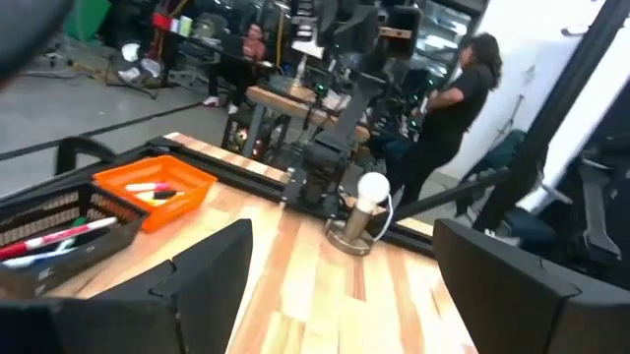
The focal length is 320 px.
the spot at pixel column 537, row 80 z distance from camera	3.7 m
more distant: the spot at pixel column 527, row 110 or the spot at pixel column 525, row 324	the spot at pixel column 527, row 110
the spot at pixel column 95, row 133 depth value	2.6 m
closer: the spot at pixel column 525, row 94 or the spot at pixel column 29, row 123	the spot at pixel column 29, row 123
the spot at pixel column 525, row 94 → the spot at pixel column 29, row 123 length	4.9 m
